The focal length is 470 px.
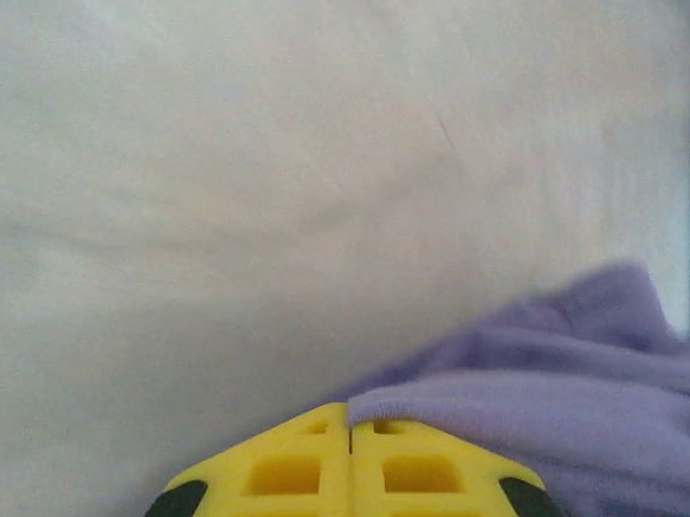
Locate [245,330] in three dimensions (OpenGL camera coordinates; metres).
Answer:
(-0.036, -0.026, -0.167)

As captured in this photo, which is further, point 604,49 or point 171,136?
point 604,49

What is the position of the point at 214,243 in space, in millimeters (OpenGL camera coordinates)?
(-45, 5, -160)

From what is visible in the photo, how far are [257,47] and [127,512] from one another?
0.531ft

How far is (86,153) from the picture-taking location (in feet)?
0.445

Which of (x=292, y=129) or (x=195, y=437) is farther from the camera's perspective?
(x=292, y=129)

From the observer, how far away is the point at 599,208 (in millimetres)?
340

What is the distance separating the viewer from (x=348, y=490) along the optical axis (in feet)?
0.207

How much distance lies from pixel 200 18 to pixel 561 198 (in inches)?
9.72

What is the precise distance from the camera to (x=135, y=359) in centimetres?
14.4

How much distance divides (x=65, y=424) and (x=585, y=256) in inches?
12.61

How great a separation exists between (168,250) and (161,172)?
2.5cm

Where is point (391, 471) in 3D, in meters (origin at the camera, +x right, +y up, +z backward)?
(0.007, -0.033, -0.072)

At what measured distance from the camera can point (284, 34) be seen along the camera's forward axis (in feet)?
0.579

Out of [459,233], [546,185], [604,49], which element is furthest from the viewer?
[604,49]

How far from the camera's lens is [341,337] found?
19.3 centimetres

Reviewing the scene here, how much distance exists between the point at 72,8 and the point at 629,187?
1.288 feet

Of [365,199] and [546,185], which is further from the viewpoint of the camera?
[546,185]

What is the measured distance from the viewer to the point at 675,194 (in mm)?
440

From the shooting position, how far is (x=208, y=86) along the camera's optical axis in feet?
0.520

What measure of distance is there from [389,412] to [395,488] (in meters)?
0.014

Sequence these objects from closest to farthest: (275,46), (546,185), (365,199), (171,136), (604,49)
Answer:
(171,136)
(275,46)
(365,199)
(546,185)
(604,49)

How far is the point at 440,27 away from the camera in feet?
0.762
